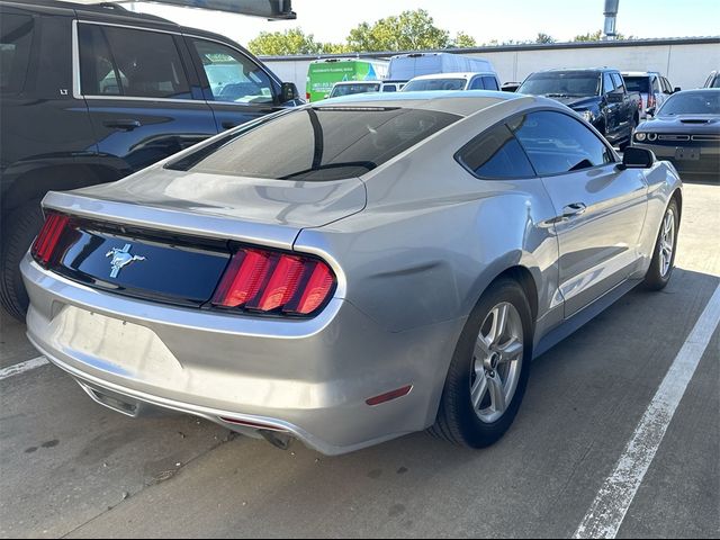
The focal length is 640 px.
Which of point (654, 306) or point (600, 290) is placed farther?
point (654, 306)

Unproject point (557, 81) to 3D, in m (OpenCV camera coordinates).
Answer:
(4.10, -3.91, 13.28)

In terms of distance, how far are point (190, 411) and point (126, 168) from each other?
2714 millimetres

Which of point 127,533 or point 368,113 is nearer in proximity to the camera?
point 127,533

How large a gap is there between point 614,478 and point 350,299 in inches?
58.3

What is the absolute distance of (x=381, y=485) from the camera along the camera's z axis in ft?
8.68

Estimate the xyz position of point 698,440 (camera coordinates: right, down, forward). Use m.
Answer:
(1.59, 0.80, 3.01)

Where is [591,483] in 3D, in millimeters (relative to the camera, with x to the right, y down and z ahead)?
(966, 891, 2674)

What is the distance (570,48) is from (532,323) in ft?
106

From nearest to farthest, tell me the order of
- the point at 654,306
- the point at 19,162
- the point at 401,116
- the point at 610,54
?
the point at 401,116 < the point at 19,162 < the point at 654,306 < the point at 610,54

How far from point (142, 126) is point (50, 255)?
6.85ft

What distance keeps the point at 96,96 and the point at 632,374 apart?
3887mm

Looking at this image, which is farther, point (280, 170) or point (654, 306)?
point (654, 306)

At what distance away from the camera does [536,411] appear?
3.28 metres

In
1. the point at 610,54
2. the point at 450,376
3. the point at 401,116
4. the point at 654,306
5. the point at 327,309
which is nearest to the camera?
the point at 327,309

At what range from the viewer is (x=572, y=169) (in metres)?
3.70

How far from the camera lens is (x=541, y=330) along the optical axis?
131 inches

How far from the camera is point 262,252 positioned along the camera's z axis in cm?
219

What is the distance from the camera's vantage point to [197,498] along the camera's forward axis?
2.54 m

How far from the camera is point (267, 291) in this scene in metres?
2.16

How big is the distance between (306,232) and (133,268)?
0.72 meters

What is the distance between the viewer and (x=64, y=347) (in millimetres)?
2559

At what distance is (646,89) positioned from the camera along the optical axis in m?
18.2
